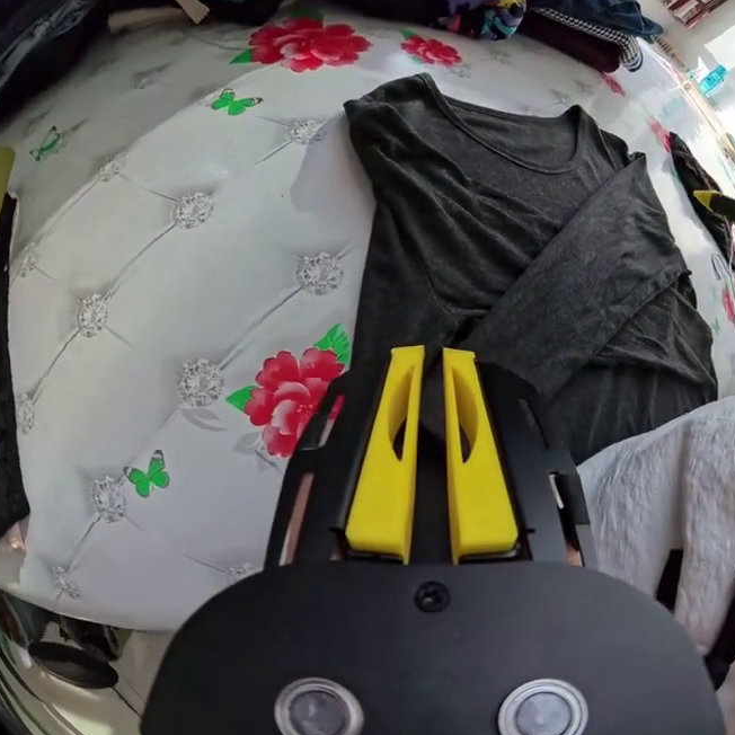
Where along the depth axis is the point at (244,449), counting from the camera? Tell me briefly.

Looks like 8.7 inches.

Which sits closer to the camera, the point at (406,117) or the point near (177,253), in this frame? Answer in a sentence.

The point near (177,253) is the nearer one.

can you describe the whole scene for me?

a dark grey long-sleeve top is laid out on a shiny white surface printed with red flowers, green butterflies and sparkly gem shapes. a black gripper with yellow fingers reaches in from the bottom, with some white fabric to its right. more dark clothes are piled along the far edge.

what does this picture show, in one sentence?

a black and yellow gripper over a white flower-patterned surface with a dark long-sleeve top spread out on it and other clothes around.

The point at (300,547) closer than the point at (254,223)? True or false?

True

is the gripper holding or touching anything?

doesn't look like it's holding anything

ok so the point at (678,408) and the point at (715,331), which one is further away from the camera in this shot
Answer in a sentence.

It's the point at (715,331).

